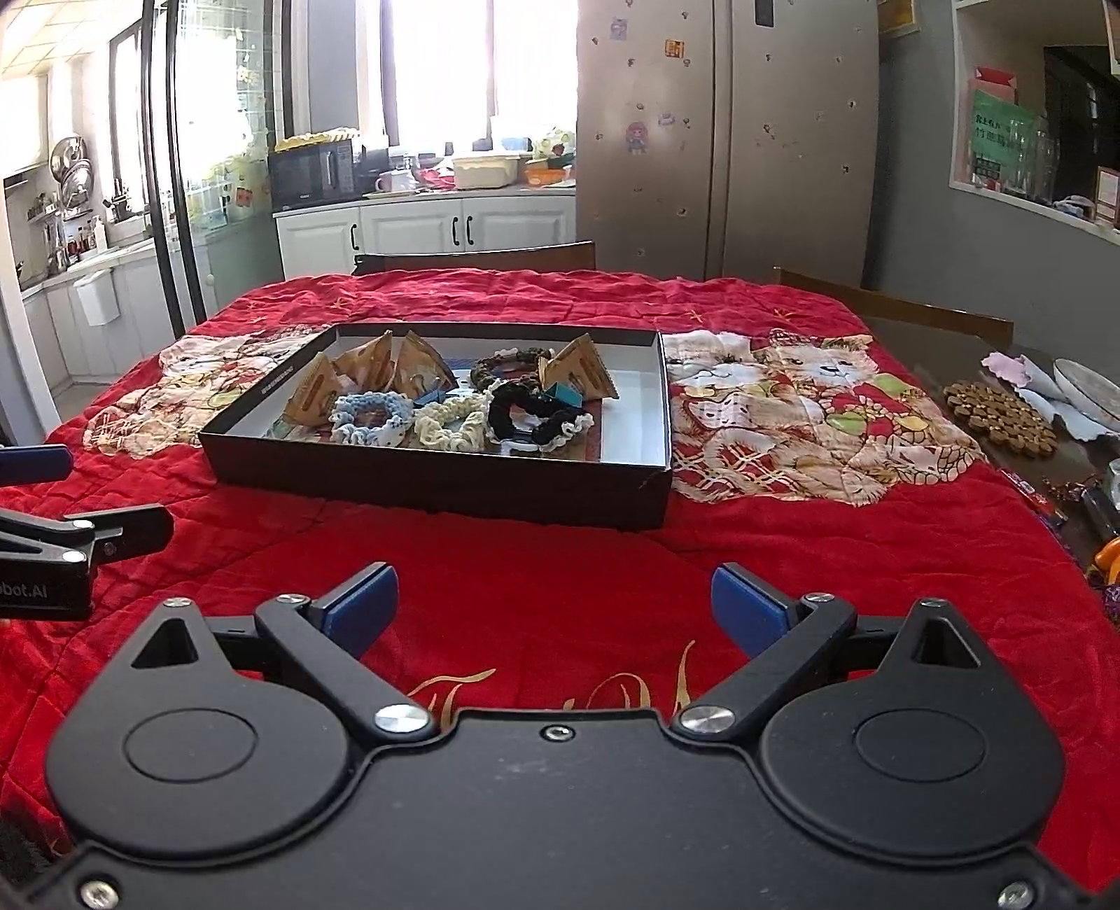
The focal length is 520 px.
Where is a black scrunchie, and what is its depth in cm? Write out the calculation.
Position in the image: (554, 412)
Edge pixels: (491, 403), (560, 432)
Span in the image = √((560 - 491)² + (432 - 403)²) = 75 px
Physical span ≈ 4.9 cm
Depth = focal length · physical span / span in the image = 520 · 4.9 / 75 = 34.0 cm
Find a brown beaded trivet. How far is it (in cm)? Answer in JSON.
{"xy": [993, 412], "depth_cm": 41.3}
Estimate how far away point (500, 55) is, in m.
1.854
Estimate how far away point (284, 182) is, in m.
1.866
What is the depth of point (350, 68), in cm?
185.3
